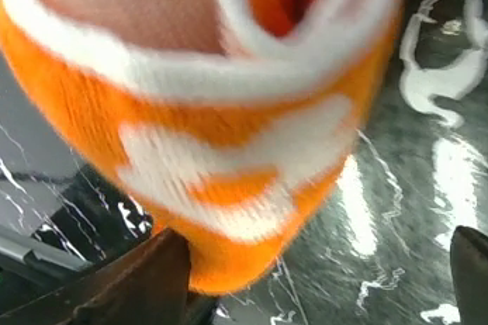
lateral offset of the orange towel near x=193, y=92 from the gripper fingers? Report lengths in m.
0.018 metres to the left
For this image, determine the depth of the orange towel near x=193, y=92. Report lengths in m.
0.083 metres
